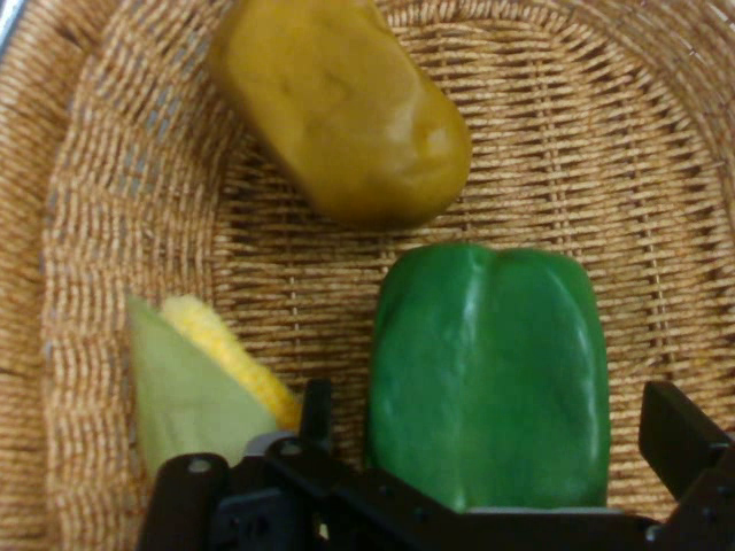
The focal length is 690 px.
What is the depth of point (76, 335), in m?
0.20
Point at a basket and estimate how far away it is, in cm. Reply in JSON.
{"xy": [139, 188], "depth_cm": 23.0}
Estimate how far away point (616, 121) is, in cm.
24.2
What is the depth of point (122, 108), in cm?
22.0
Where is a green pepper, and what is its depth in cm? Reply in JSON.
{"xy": [488, 416], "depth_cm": 16.9}
